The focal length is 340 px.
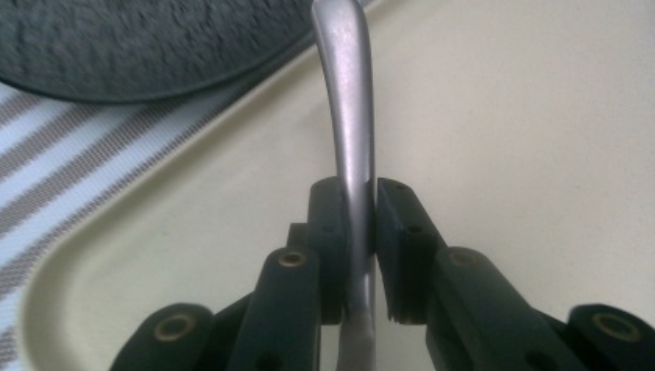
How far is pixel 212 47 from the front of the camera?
153 mm

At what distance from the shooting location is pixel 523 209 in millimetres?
158

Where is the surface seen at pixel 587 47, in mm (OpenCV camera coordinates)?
(145, -77, 189)

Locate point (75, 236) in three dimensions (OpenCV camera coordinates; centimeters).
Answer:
(-9.7, 2.0, 12.8)

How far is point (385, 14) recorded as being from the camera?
17.3 cm

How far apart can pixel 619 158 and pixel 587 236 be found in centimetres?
4.6

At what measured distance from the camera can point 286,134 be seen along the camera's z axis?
0.509 ft

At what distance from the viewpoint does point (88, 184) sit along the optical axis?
0.481 feet

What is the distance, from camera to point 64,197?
0.474 feet

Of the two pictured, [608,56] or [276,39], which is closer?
[276,39]

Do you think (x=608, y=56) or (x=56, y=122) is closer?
(x=56, y=122)

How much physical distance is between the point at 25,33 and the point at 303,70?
4.91 inches

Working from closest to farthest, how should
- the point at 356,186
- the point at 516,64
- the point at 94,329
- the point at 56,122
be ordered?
the point at 356,186
the point at 94,329
the point at 56,122
the point at 516,64

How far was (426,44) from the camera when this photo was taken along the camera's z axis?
0.176m

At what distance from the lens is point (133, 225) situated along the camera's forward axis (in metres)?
0.138

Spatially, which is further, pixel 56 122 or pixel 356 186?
pixel 56 122

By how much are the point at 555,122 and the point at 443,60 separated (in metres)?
0.066

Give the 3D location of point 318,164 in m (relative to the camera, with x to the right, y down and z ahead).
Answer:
(-0.004, -0.010, 0.154)

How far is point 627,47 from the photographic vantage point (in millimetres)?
188

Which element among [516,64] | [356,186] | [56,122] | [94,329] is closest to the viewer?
[356,186]

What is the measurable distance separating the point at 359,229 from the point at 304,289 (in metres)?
0.033

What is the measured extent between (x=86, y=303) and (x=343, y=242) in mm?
116

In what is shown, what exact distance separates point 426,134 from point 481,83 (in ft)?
0.144
